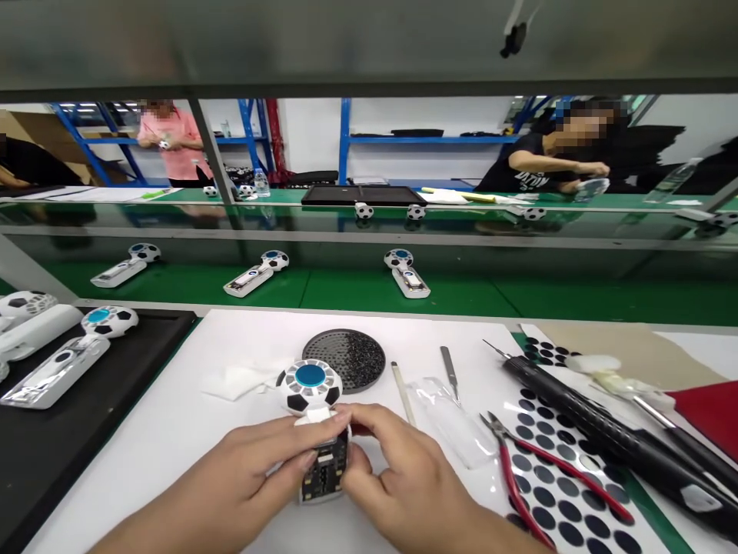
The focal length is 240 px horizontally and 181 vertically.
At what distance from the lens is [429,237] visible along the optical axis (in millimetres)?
791

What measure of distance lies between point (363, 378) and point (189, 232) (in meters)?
0.88

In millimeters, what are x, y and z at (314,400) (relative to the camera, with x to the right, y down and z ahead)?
(-48, 143, 203)

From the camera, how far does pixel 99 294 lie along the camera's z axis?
1.397 ft

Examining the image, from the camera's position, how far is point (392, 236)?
75.4 centimetres

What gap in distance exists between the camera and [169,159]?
1.52 m

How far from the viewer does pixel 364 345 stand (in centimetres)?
35.9

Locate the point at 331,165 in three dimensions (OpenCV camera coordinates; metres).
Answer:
(-0.421, -1.644, 2.668)

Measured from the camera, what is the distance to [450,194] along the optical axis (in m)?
1.17

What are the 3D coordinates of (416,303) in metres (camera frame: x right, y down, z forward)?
(0.092, 0.071, 0.502)

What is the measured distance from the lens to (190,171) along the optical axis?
1.66 metres

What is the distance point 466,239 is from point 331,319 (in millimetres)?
574

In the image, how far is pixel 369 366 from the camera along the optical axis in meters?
0.33

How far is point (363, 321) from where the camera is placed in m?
0.40
